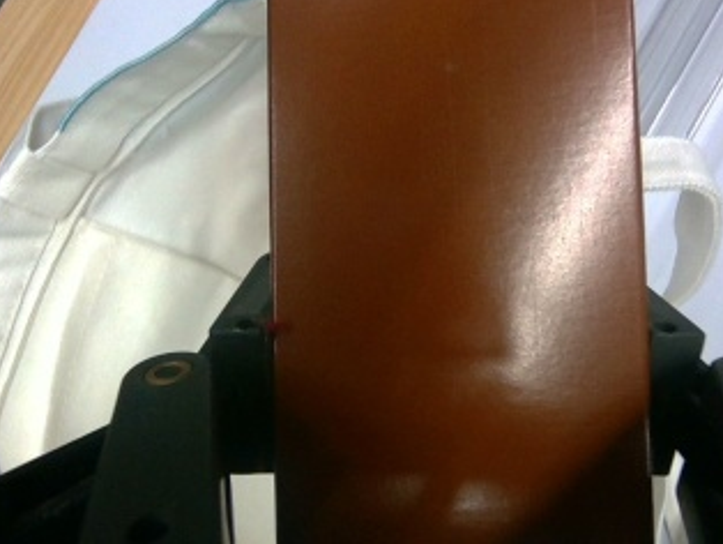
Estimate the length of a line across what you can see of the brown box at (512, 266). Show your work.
Actual size ~ 5.5 cm
Edge pixels: (275, 270), (644, 264)
Size in the image = sqrt((644 - 275)**2 + (270 - 264)**2) = 369 px
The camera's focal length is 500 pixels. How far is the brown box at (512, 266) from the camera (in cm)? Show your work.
Depth = focal length * actual size / size in the image = 500 * 5.5 / 369 = 7.5 cm
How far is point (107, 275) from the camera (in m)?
0.229
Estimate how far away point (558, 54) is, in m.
0.075
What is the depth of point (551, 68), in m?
0.075
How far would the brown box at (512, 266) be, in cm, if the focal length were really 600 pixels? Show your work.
Depth = focal length * actual size / size in the image = 600 * 5.5 / 369 = 8.9 cm
